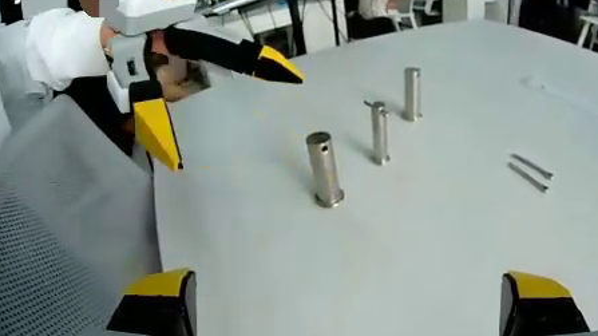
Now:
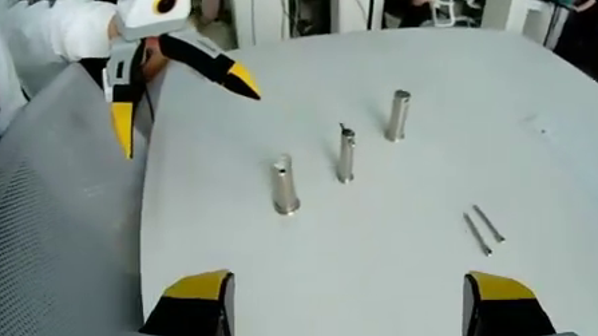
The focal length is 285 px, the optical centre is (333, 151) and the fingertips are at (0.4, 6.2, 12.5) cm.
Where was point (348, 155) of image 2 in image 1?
[382, 132]
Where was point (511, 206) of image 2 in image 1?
[546, 150]
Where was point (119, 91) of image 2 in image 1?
[138, 90]
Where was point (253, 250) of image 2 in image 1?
[306, 249]
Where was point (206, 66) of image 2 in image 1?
[229, 56]
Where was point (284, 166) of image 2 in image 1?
[325, 143]
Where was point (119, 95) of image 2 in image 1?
[139, 94]
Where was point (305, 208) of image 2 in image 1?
[349, 197]
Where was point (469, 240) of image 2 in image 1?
[521, 182]
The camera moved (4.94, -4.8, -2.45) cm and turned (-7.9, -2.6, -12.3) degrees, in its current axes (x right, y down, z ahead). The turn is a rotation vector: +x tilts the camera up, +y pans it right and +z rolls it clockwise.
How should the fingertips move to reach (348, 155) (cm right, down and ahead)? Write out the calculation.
In image 1: (382, 132)
Lens distortion: small
With the camera's turn undone = (382, 132) rotated by (7.9, 2.6, 12.3) degrees = (404, 105)
Shift in x = 404 - 348 = 56 px
Pixels from centre = 404 - 333 = 71 px
Depth = (focal length · move right - pixels from centre · move ahead) / shift = (285 · 4.94 - 71 · (-2.45)) / 56 = (1407.9 - (-173.95)) / 56 = 1581.85 / 56 = 28.2 cm
Right of the camera = (x - centre x) · depth / focal length = (348 - 333) · 28.2 / 285 = 1.5 cm
Down from the camera = (y - centre y) · depth / focal length = (155 - 151) · 28.2 / 285 = 0.4 cm
Offset = (right, down, depth) - fingertips = (1.5, 0.4, 28.2) - (0.4, 6.2, 12.5) = (1.1, -5.8, 15.7) cm
Would closing now pinch that exact spot? no
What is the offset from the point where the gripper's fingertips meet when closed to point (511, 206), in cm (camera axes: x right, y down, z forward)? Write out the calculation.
In image 1: (546, 150)
Lens distortion: too large to triangulate
Depth by eye ≈ 27.5 cm
Right of the camera ≈ 20.2 cm
Down from the camera ≈ 6.3 cm
Offset = (right, down, depth) - fingertips = (20.2, 6.3, 27.5) - (0.4, 6.2, 12.5) = (19.8, 0.1, 15.0) cm
Would closing now pinch that exact spot? no
